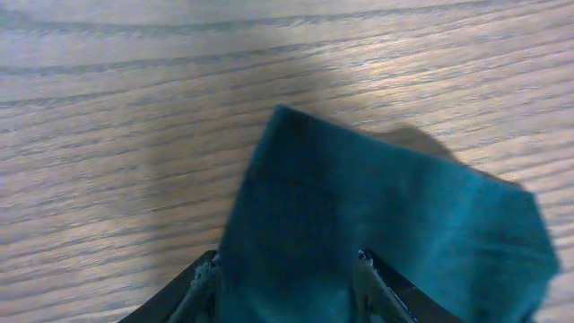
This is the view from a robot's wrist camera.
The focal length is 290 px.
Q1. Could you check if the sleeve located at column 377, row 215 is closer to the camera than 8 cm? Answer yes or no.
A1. No

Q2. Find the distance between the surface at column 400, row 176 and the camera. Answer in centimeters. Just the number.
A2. 11.8

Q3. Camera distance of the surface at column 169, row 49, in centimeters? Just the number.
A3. 12.0

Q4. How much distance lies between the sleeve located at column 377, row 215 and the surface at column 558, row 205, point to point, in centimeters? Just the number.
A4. 7.8

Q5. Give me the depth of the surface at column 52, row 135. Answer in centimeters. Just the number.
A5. 11.5

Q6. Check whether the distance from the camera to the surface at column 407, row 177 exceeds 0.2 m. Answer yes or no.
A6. No

